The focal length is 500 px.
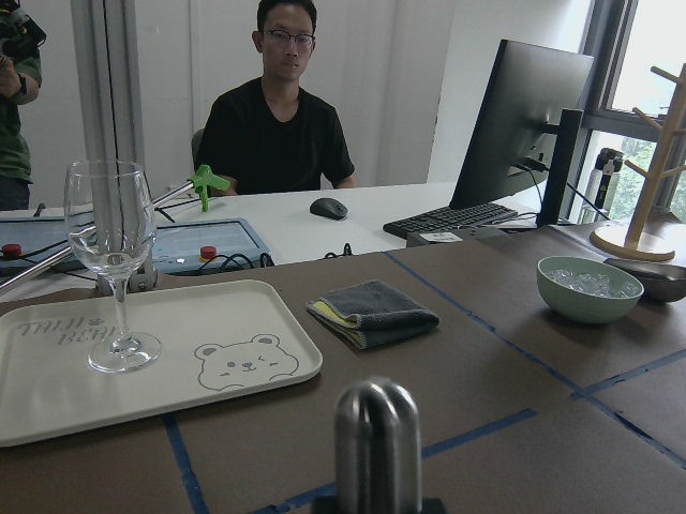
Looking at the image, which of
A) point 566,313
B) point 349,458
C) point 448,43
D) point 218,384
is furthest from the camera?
point 448,43

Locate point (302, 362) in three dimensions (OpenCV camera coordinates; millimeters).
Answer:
(-43, 109, 529)

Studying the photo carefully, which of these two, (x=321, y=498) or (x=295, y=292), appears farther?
(x=295, y=292)

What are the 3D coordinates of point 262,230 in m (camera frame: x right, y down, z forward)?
(-0.193, -0.070, 1.184)

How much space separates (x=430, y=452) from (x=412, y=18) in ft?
7.745

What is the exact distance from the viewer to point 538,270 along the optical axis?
68.0 cm

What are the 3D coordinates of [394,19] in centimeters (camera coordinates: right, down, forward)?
(25.4, -118.8, 246.0)

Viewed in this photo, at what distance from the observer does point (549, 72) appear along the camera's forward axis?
1031 millimetres

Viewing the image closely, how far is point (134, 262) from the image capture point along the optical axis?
46.3cm

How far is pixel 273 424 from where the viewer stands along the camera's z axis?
0.444 m

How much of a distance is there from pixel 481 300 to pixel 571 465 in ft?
0.998

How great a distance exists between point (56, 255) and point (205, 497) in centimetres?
67.5

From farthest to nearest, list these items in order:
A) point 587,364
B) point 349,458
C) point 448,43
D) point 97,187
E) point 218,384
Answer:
point 448,43 → point 587,364 → point 218,384 → point 97,187 → point 349,458

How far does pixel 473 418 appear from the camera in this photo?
475 millimetres

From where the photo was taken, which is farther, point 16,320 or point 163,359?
point 16,320

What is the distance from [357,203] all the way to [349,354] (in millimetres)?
945

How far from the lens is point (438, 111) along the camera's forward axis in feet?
7.694

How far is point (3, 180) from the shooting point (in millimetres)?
1358

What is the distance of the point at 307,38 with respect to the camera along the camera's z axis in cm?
160.3

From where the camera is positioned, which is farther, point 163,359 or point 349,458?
point 163,359

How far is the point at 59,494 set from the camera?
1.173 ft

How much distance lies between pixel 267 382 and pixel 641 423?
36.9 centimetres

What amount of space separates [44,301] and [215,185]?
29.73 inches
